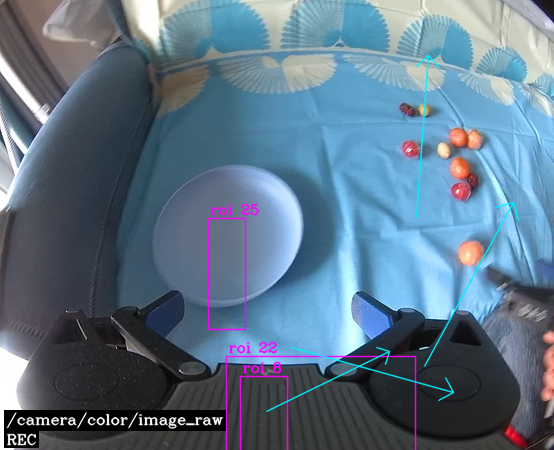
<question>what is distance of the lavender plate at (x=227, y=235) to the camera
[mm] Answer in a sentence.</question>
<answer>The estimated depth of the lavender plate at (x=227, y=235) from the camera is 329 mm.</answer>
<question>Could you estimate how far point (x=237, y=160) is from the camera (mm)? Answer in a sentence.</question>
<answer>The z-distance from the camera to point (x=237, y=160) is 392 mm.</answer>
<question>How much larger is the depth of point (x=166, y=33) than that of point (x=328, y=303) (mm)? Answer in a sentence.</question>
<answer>Taking point (x=328, y=303) as the reference, point (x=166, y=33) is farther away by 124 mm.</answer>
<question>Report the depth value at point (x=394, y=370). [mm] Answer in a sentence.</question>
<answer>The camera is separated from point (x=394, y=370) by 55 mm.</answer>
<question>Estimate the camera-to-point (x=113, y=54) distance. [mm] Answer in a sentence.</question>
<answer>In this image, the depth of point (x=113, y=54) is roughly 387 mm.</answer>
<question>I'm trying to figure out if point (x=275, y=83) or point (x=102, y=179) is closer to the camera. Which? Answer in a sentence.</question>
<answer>Looking at point (x=275, y=83) and point (x=102, y=179), what sits nearer the lens is point (x=102, y=179).</answer>
